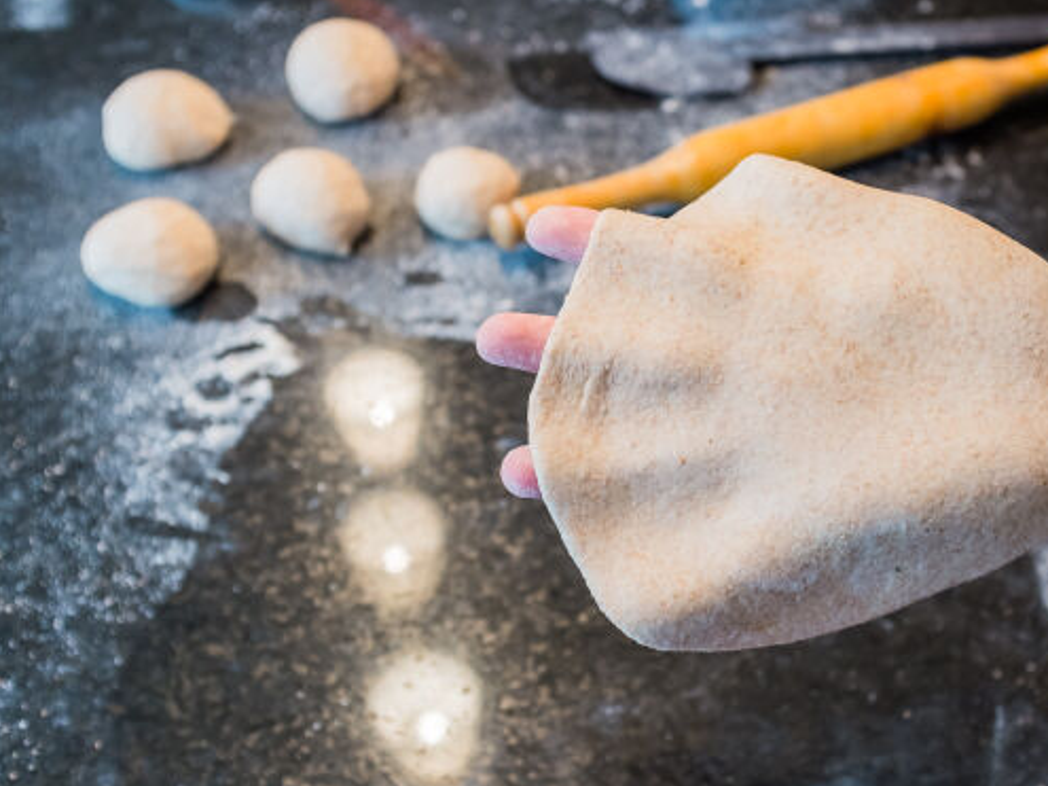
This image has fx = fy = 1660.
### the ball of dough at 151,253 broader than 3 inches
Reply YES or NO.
NO.

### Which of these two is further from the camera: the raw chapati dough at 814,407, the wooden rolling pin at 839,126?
The farther one is the wooden rolling pin.

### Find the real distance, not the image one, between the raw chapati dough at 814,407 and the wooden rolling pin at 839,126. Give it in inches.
Estimated: 8.3 inches.

